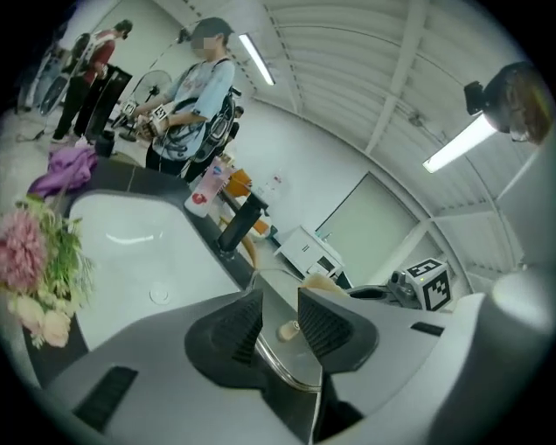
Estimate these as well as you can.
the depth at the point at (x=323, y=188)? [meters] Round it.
2.7 meters
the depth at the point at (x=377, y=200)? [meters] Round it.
2.4 meters
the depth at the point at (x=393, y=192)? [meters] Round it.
2.2 meters
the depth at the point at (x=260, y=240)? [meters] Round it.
2.5 meters
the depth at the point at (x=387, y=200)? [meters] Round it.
2.3 meters
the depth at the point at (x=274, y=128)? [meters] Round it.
3.0 meters
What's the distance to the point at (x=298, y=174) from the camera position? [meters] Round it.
2.8 meters
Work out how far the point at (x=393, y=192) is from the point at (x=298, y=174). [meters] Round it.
2.1 meters
